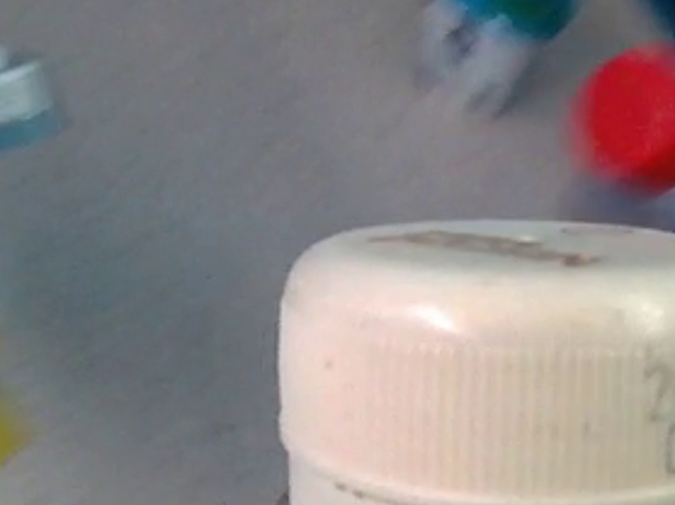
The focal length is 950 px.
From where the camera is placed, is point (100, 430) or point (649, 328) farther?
point (100, 430)

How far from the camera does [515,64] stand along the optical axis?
0.592 m

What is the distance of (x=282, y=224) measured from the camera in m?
0.568

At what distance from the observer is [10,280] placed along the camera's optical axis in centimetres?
52.5

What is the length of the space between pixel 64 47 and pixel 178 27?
0.071m

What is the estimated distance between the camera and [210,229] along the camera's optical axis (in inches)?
22.05

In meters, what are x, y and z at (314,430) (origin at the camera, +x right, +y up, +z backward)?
(-0.001, -0.012, -0.063)

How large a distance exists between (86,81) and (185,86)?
5.8 cm

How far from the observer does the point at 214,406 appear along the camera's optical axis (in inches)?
19.56

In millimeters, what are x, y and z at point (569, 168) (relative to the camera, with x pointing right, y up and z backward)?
(154, 56, -624)

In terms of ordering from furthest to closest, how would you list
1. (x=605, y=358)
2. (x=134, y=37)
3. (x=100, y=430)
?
(x=134, y=37)
(x=100, y=430)
(x=605, y=358)

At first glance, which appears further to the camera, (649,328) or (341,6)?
(341,6)

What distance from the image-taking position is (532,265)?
60mm

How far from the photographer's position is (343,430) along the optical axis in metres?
0.061

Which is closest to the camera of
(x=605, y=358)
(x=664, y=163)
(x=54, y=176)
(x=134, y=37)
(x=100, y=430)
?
(x=605, y=358)

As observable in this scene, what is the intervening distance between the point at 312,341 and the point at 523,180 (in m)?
0.566

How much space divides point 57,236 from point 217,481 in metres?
0.167

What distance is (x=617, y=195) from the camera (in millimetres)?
220

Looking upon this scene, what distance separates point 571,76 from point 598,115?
1.577 ft

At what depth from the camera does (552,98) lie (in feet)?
2.168

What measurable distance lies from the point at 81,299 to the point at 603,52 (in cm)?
41.3

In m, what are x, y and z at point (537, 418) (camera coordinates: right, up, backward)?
(0.012, -0.010, -0.055)
